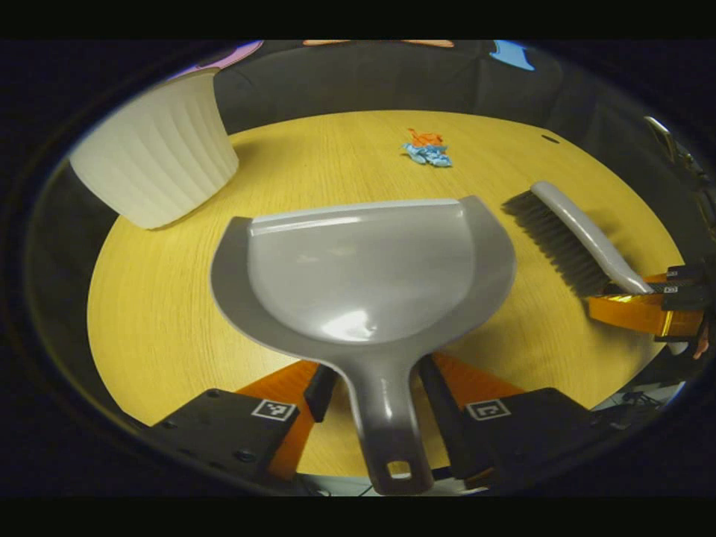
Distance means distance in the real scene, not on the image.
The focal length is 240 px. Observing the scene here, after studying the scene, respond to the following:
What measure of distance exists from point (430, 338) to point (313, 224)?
136 millimetres

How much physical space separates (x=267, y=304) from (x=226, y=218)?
0.508 feet

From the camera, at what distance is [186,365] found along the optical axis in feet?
0.472

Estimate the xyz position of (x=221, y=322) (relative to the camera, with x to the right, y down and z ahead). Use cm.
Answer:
(-11.3, 4.9, 16.8)

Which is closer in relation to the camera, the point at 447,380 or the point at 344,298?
the point at 447,380

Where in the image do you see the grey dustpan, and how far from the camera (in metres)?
(366,276), 0.172 metres

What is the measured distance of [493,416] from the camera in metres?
0.058

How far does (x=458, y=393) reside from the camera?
82 millimetres

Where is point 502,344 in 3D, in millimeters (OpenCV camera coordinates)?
(104, 64, 143)

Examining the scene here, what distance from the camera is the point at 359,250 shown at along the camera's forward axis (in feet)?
0.597

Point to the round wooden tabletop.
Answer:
(156, 312)

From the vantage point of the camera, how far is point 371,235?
18.7cm

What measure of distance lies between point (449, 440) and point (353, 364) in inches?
2.70

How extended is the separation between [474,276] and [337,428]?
155mm

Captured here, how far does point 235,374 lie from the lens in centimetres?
14.3

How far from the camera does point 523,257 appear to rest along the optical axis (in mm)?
187

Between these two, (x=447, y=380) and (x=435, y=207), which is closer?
(x=447, y=380)

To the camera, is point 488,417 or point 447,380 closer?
point 488,417

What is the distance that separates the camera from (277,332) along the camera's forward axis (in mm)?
138
